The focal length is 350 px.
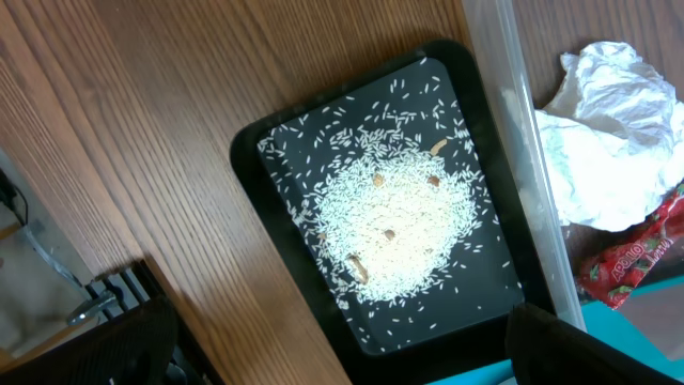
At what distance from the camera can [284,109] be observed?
0.931 feet

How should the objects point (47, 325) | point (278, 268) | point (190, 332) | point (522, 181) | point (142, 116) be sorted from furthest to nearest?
point (47, 325)
point (190, 332)
point (278, 268)
point (142, 116)
point (522, 181)

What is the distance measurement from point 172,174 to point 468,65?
264 millimetres

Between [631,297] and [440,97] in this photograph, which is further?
[631,297]

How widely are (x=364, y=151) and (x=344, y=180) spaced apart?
0.099 feet

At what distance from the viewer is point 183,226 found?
0.325 m

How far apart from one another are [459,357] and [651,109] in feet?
0.824

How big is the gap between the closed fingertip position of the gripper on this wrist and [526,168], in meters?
0.199

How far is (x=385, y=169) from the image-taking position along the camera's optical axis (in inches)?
11.55

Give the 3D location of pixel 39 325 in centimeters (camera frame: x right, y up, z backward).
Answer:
(-120.5, -52.3, -135.9)

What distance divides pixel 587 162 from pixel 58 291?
66.95 inches

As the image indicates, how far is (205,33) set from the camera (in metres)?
0.272

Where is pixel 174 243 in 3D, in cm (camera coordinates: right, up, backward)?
(-16.2, -4.8, -33.1)

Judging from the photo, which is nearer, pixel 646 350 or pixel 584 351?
pixel 584 351

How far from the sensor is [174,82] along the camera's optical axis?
11.21 inches

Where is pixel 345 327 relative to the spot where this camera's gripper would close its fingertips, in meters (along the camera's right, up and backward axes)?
(0.003, -0.100, -0.251)

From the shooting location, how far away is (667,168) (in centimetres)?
26.8

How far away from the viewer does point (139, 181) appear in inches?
12.33

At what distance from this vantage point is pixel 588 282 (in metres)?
0.286

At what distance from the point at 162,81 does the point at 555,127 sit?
0.973 ft

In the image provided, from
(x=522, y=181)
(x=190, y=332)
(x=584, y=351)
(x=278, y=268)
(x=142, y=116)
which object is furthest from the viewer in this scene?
(x=190, y=332)

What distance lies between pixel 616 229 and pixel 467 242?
4.40 inches

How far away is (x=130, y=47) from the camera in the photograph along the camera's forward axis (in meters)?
0.278

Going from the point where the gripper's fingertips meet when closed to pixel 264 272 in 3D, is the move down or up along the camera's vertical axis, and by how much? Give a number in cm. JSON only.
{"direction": "down", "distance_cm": 4.2}

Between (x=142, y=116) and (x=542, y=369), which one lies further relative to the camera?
(x=142, y=116)

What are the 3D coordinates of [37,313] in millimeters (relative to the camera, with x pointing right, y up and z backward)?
(-1197, -471, -1345)

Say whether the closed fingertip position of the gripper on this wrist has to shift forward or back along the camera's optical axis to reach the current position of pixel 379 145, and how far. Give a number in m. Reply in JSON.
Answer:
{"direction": "forward", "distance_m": 0.193}
